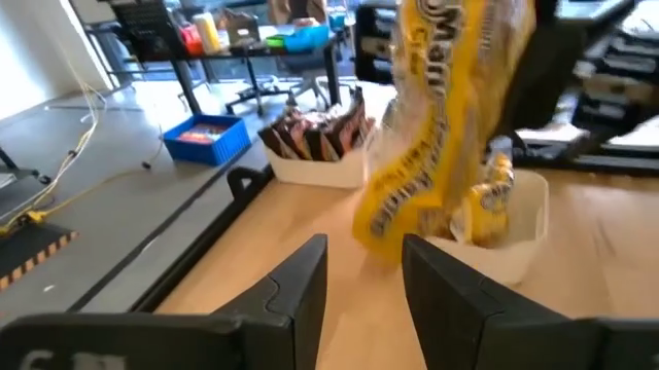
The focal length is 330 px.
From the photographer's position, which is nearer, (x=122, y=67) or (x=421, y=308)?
(x=421, y=308)

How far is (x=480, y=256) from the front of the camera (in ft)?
1.246

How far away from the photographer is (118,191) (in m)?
2.442

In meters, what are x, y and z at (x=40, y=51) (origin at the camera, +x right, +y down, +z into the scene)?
(-3.560, -1.668, 4.026)

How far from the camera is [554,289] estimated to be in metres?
0.383

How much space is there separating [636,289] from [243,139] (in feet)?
8.504

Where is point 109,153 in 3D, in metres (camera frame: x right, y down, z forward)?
(-2.017, -0.315, 2.991)

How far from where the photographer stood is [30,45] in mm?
3939

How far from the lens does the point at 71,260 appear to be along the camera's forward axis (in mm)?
1893

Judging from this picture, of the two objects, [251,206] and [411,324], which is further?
[251,206]

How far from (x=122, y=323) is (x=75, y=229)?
267.1cm

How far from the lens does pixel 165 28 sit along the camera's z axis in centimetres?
205.2

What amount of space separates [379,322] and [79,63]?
5333 millimetres

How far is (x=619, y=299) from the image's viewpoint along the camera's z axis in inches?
14.27

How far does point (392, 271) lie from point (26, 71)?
17.561ft

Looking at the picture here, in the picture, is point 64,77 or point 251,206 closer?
point 251,206

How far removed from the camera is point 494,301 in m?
0.063

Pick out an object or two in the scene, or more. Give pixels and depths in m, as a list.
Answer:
- yellow packet (443, 134): 0.159 m
